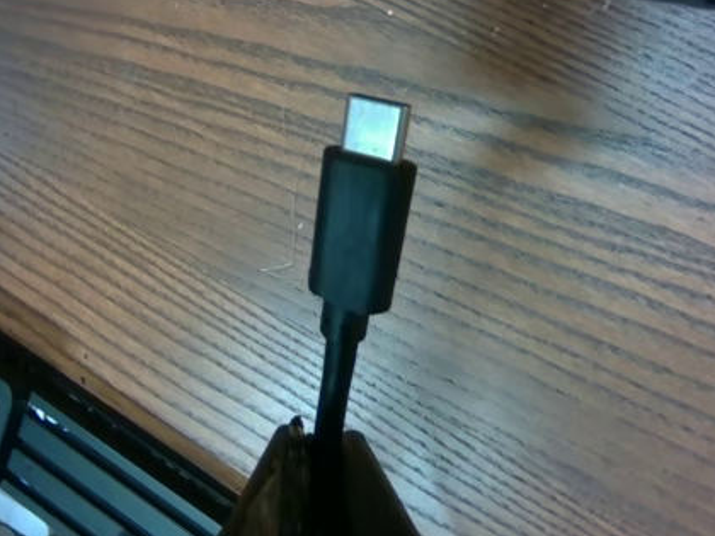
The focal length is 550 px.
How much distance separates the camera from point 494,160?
0.19 m

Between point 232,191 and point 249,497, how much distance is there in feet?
0.55

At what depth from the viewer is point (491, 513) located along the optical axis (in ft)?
0.71

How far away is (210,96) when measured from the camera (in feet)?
0.70

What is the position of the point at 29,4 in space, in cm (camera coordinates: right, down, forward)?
(-14.2, -11.4, 22.8)

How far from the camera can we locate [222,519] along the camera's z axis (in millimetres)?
234

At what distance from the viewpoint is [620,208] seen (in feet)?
0.60

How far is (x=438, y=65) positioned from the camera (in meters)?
0.19

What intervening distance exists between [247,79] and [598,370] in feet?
0.55

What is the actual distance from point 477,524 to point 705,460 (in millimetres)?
84

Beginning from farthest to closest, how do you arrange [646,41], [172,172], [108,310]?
[108,310] → [172,172] → [646,41]

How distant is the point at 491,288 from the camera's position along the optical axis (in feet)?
0.66

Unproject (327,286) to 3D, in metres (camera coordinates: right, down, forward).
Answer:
(-0.005, 0.003, 0.083)

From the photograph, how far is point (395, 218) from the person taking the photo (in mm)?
79

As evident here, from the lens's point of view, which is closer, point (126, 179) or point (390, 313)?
point (390, 313)

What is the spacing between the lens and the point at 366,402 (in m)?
0.22

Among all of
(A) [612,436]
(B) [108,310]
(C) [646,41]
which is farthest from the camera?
(B) [108,310]

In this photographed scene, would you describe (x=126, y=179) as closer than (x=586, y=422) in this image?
No

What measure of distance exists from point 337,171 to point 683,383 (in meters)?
0.17

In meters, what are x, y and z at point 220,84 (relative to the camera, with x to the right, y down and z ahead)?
(-0.054, -0.072, 0.212)

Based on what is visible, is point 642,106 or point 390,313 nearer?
point 642,106

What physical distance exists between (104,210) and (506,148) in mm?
170

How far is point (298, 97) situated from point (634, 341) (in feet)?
0.48
